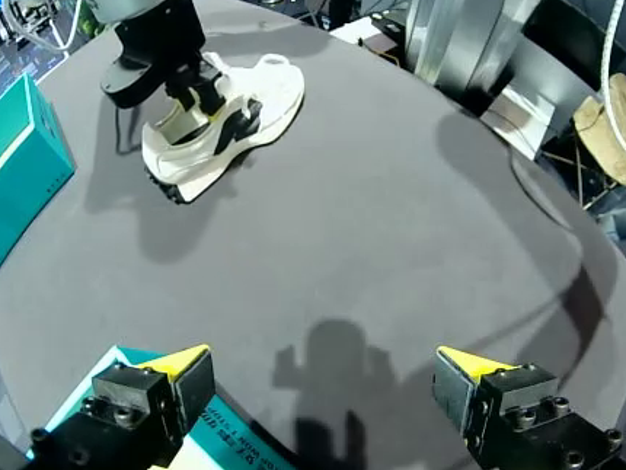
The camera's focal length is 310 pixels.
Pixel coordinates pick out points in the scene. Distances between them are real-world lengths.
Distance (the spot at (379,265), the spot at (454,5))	69.2 cm
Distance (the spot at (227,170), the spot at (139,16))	27.2 cm
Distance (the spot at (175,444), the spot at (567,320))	51.0 cm
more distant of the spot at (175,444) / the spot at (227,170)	the spot at (227,170)
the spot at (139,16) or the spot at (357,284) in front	the spot at (139,16)
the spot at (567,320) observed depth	33.9 cm
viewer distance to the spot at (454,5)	55.0 cm
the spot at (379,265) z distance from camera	38.1 cm
